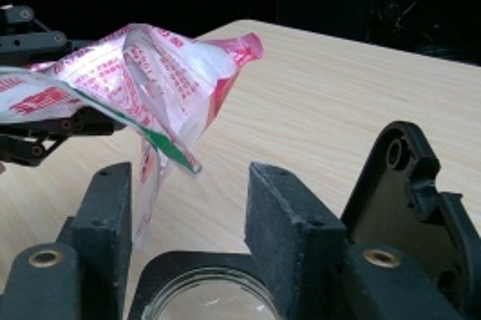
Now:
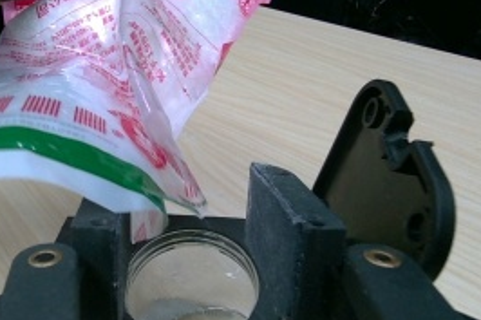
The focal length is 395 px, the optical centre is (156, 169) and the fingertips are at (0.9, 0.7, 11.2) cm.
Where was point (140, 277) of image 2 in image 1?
[164, 315]
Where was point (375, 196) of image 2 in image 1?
[402, 243]
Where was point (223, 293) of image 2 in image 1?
out of view
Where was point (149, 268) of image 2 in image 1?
[174, 304]
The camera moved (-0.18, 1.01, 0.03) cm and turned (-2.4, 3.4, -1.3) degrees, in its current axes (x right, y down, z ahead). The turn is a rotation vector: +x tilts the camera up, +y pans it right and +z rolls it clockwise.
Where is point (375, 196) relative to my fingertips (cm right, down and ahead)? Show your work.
Match in image 1: (402, 243)
Lens distortion: small
With the camera's turn undone = (402, 243) rotated by (2.4, -3.4, 1.3) degrees = (368, 229)
Disparity in y = 229 - 196 = 33 px
Pixels from centre = 229 - 169 = 60 px
Depth = (focal length * move down - pixels from centre * move ahead) / disparity = (395 * 1.01 - 60 * 0.03) / 33 = (398.95 - 1.8) / 33 = 397.15 / 33 = 12.0 cm
Right of the camera = (x - centre x) * depth / focal length = (375 - 156) * 12.0 / 395 = 6.7 cm
Down from the camera = (y - centre y) * depth / focal length = (196 - 169) * 12.0 / 395 = 0.8 cm
From the fingertips = (right, down, depth) - fingertips = (6.7, 0.8, 12.0) - (0.9, 0.7, 11.2) = (5.8, 0.1, 0.8) cm
Is that point where the fingertips would close? no
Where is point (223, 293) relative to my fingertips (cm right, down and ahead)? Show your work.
Match in image 1: out of view, so can't triangulate
Depth by eye ≈ 23.8 cm
Right of the camera = (x - centre x) * depth / focal length = (223 - 156) * 23.8 / 395 = 4.0 cm
Down from the camera = (y - centre y) * depth / focal length = (293 - 169) * 23.8 / 395 = 7.5 cm
From the fingertips = (right, down, depth) - fingertips = (4.0, 7.5, 23.8) - (0.9, 0.7, 11.2) = (3.1, 6.8, 12.6) cm
Is that point where the fingertips would close? no
